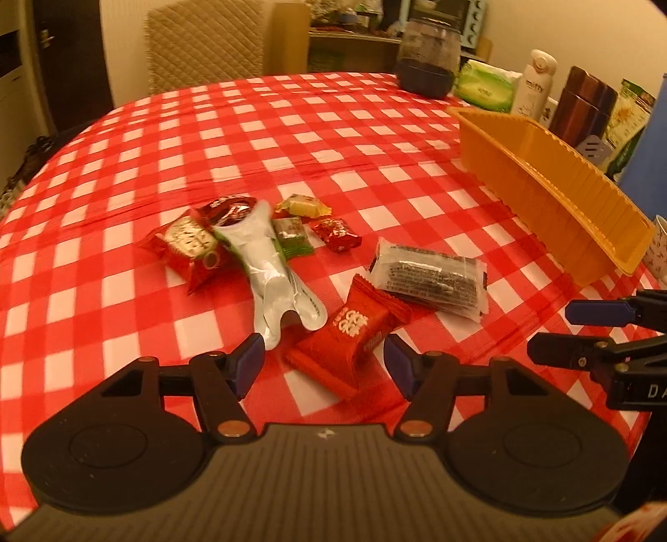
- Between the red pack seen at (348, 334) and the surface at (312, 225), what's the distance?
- ~113 mm
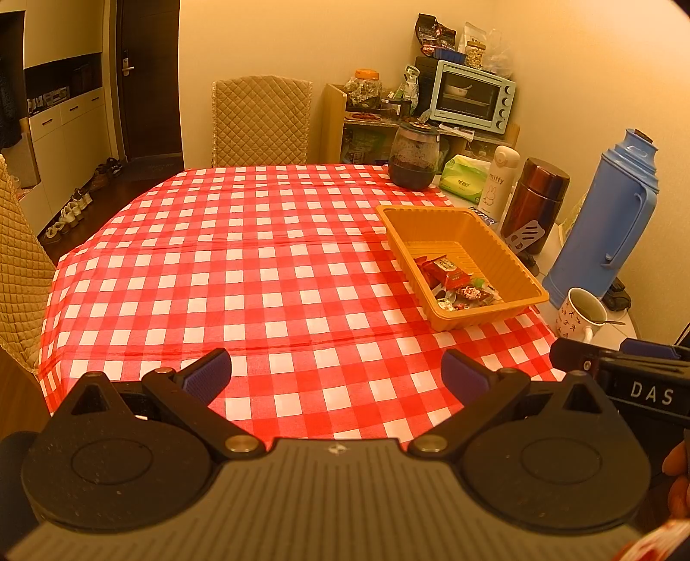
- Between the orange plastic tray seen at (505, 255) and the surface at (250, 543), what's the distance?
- ~565 mm
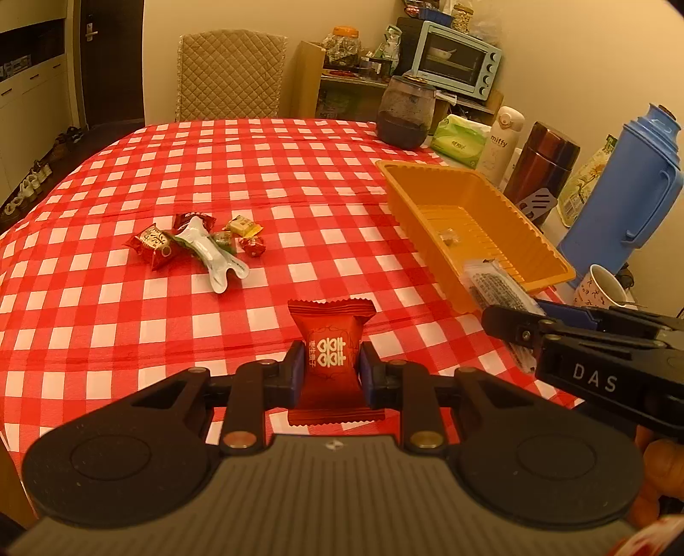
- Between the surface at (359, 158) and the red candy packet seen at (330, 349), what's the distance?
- ~531 mm
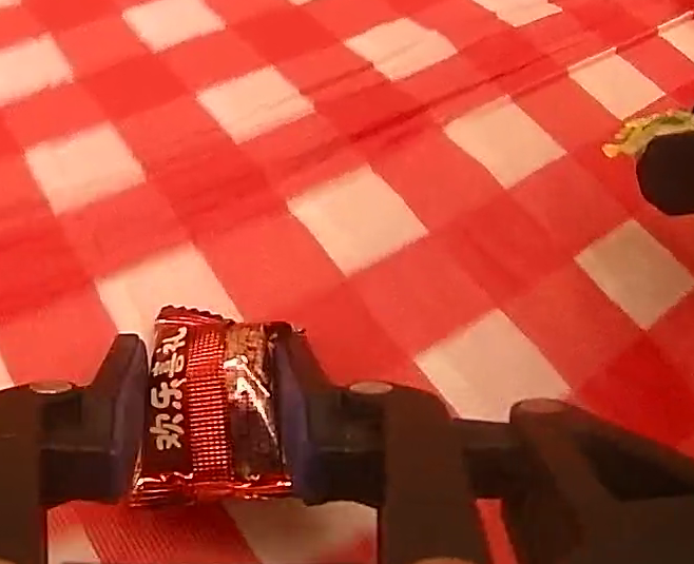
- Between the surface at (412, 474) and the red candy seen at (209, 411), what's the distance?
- ~57 mm
